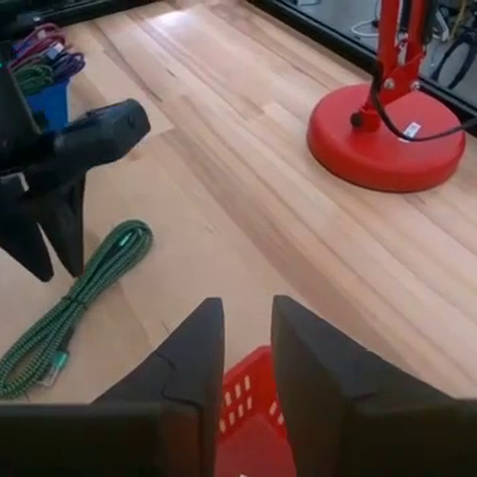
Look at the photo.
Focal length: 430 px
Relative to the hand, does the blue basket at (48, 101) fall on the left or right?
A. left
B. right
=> A
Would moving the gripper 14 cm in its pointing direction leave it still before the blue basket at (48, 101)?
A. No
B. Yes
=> B
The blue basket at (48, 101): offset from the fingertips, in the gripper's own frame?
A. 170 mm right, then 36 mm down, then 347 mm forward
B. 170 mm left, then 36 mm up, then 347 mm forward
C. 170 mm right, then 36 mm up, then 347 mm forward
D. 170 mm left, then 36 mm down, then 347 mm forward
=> B
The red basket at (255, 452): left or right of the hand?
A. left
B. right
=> B
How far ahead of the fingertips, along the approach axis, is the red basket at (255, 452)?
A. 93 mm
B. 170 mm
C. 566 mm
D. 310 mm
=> A
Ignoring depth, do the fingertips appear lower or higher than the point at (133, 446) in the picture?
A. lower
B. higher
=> B
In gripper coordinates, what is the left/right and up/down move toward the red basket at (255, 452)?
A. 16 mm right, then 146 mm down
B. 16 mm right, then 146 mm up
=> A
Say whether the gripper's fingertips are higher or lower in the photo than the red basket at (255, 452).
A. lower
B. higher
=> B
